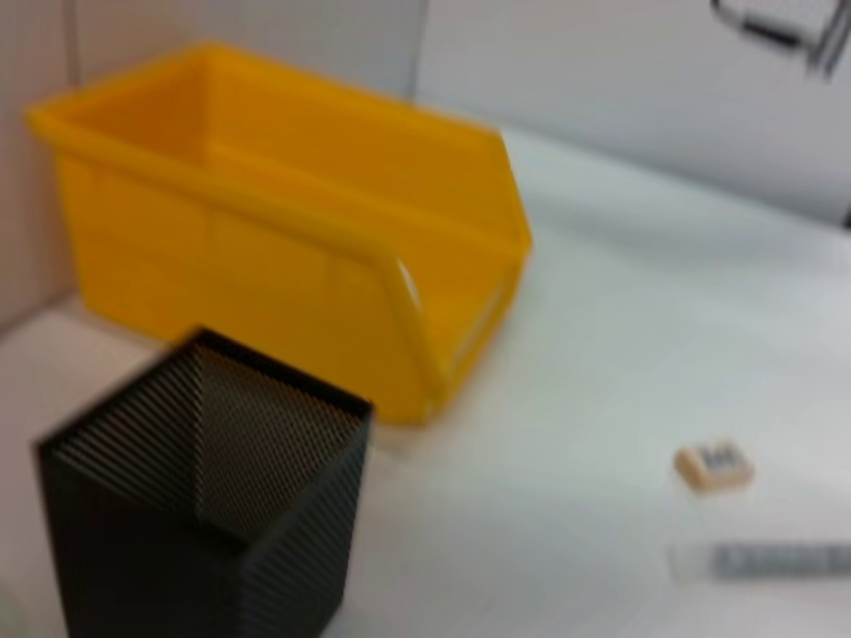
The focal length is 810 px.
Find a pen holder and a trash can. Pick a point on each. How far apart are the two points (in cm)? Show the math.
Pen holder: at (201, 520), depth ≈ 32.6 cm
Trash can: at (294, 266), depth ≈ 35.4 cm
Gap in the image plane ≈ 10.9 cm
Depth gap = 35.4 - 32.6 = 2.8 cm
Straight-line distance = √(gap in the image plane² + depth gap²) = √(10.9² + 2.8²) = 11.3 cm
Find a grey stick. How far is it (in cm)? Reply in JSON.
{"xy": [771, 562], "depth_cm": 36.9}
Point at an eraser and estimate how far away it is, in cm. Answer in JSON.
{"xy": [714, 465], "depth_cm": 40.6}
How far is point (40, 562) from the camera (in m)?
0.320
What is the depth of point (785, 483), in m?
0.414
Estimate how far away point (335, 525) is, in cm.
26.4
